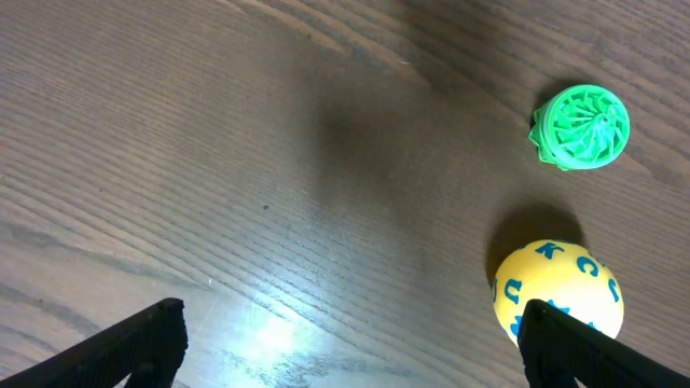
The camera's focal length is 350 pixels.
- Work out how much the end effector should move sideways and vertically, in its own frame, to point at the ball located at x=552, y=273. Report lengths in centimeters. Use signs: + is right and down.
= (10.6, 4.2)
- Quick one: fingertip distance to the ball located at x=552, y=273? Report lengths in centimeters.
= 13.4
